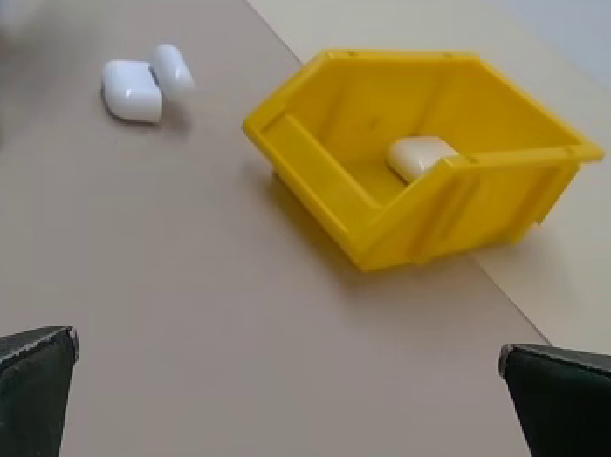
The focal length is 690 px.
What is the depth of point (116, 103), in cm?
39.4
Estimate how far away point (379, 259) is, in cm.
35.5
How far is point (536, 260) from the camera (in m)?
0.43
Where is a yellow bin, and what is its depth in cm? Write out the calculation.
Position in the image: (329, 126)
Opposite edges: (343, 51), (508, 241)
Apparent size = √((508 − 343)² + (241 − 51)²) = 252 px
Actual size ≈ 15.5 cm
Distance = focal length × actual size ÷ apparent size = 690 × 15.5 ÷ 252 = 42.4 cm
